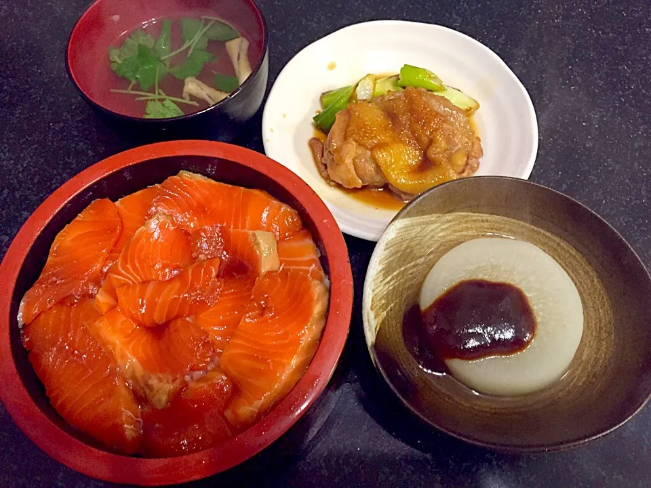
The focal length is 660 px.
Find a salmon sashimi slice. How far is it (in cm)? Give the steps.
Location: (274, 341)
Opposite edges: (237, 425), (304, 274)
Size in pixels = √((304 − 237)² + (425 − 274)²) = 165 px
True size ≈ 7.6 cm
Depth = focal length × true size ÷ size in pixels = 660 × 7.6 ÷ 165 = 30.4 cm
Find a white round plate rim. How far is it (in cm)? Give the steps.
Location: (382, 213)
Opposite edges: (264, 148), (526, 91)
Size in pixels = √((526 − 264)² + (148 − 91)²) = 268 px
True size ≈ 16.5 cm
Depth = focal length × true size ÷ size in pixels = 660 × 16.5 ÷ 268 = 40.6 cm
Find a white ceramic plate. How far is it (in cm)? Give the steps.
Location: (382, 59)
Opposite edges: (264, 112), (527, 95)
Size in pixels = √((527 − 264)² + (112 − 95)²) = 264 px
True size ≈ 17.2 cm
Depth = focal length × true size ÷ size in pixels = 660 × 17.2 ÷ 264 = 43.0 cm
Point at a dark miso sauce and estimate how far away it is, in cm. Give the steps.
Location: (469, 324)
Opposite edges: (404, 339), (531, 310)
Size in pixels = √((531 − 404)² + (339 − 310)²) = 130 px
True size ≈ 6.4 cm
Depth = focal length × true size ÷ size in pixels = 660 × 6.4 ÷ 130 = 32.5 cm
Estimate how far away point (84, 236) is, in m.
0.325
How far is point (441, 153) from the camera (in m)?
0.392
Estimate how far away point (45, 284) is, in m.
0.316
